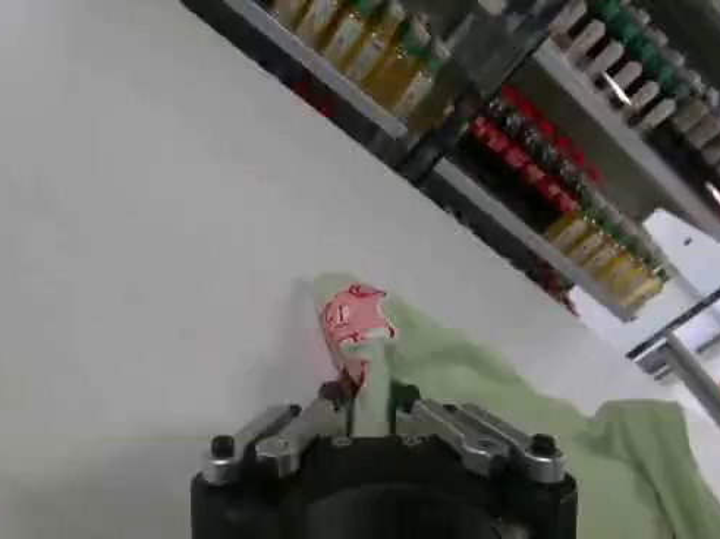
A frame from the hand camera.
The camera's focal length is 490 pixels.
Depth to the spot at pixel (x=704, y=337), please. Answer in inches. 98.2 in
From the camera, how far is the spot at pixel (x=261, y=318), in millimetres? 225 mm
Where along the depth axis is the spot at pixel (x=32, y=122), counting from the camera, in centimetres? 20.9 cm
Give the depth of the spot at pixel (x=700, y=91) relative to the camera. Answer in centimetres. 130.7 cm
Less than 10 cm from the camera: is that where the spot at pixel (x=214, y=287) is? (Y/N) N
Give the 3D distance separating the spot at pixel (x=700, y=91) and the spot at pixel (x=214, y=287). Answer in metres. 1.526 m
